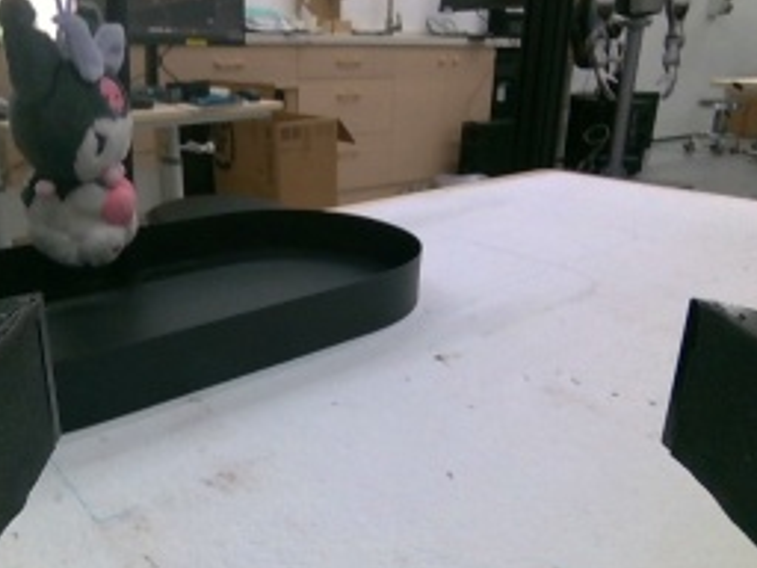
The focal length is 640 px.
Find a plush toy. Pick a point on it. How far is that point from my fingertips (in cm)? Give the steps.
Where the fingertips would meet: at (350, 329), depth ≈ 11.4 cm
Plush toy: at (72, 122), depth ≈ 30.4 cm
Ahead = object depth - fingertip depth = 30.4 - 11.4 = 19.0 cm
Right of the fingertips ≈ -11.6 cm
Down from the fingertips ≈ -8.6 cm
Straight-line distance = √(ahead² + right² + down²) = √(19.0² + (-11.6)² + (-8.6)²) = 23.9 cm
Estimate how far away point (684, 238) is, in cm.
51.8
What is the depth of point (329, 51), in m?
2.487
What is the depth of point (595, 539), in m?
0.188
